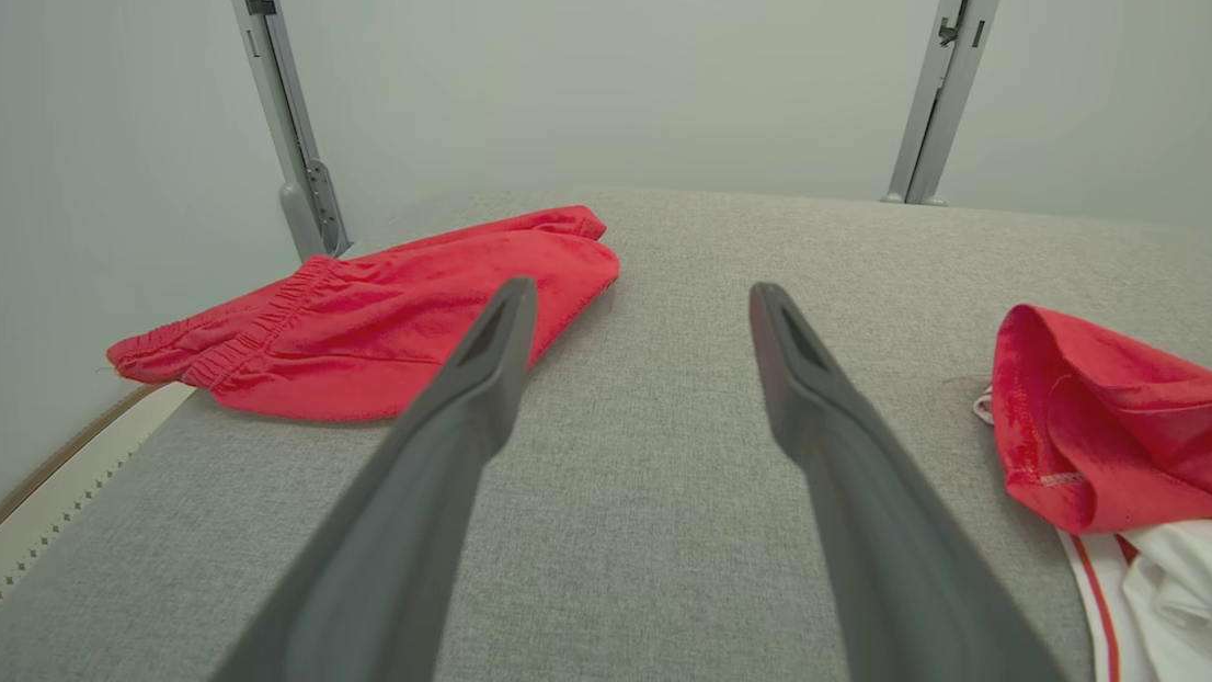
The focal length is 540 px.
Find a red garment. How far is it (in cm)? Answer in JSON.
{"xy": [326, 349], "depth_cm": 28.5}
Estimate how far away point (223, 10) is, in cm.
65.5
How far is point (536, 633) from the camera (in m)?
0.189
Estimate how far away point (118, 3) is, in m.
0.521
